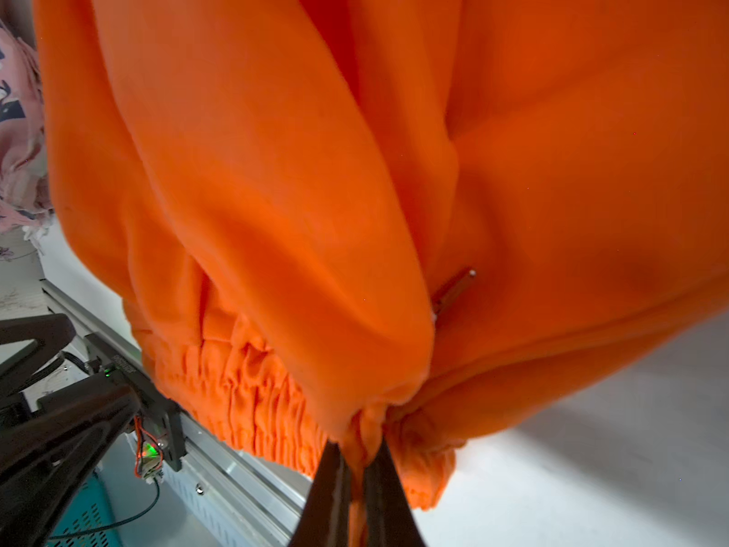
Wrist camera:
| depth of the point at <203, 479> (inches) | 10.0 |
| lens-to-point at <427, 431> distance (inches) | 3.9 |
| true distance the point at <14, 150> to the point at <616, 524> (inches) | 16.7 |
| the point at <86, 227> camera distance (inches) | 4.6 |
